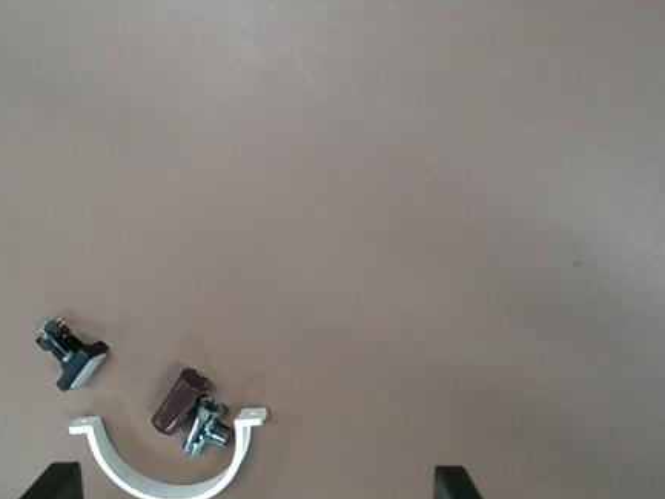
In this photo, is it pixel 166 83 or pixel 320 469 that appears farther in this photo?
pixel 320 469

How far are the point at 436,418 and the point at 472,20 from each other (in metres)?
0.34

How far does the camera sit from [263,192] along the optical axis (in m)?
0.52

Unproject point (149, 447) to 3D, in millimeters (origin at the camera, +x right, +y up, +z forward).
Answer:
(-184, -200, 581)

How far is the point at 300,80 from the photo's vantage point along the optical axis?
49.8cm

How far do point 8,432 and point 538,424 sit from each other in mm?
528

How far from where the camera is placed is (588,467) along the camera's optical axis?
21.30 inches

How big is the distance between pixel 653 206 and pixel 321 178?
268 mm

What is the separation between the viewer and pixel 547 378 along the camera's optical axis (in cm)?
52.8

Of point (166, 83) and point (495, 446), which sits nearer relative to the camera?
point (166, 83)

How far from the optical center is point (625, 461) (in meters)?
0.54

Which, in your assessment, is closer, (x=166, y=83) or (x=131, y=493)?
(x=166, y=83)

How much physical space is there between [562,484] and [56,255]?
51.7 cm

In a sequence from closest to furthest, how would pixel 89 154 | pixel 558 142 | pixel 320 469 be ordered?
pixel 558 142 < pixel 89 154 < pixel 320 469

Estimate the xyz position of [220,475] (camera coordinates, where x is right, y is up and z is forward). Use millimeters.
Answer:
(-110, -221, 567)

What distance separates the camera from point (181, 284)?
54.4 centimetres

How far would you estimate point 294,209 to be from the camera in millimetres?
520

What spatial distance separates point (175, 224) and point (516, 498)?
404 mm

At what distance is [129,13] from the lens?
1.639 ft

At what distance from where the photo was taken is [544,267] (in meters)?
0.51

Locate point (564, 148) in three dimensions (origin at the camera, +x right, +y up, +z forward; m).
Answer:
(0.184, 0.081, 0.490)

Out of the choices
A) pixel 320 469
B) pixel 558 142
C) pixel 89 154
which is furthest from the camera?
pixel 320 469
